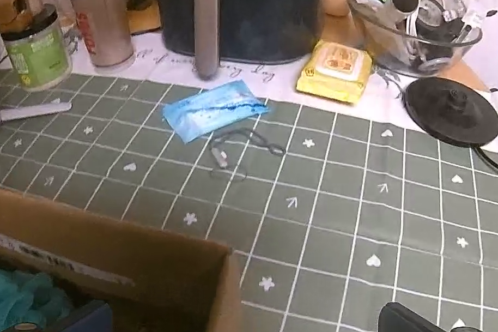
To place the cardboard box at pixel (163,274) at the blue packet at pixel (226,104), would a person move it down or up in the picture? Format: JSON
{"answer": "up"}
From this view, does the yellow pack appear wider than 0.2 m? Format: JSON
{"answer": false}
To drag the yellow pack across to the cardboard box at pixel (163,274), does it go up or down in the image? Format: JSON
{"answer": "down"}
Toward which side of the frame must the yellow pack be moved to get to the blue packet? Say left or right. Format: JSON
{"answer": "left"}
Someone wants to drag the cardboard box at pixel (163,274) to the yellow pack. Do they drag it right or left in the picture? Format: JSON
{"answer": "right"}
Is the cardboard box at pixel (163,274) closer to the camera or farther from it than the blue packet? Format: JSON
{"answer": "closer"}
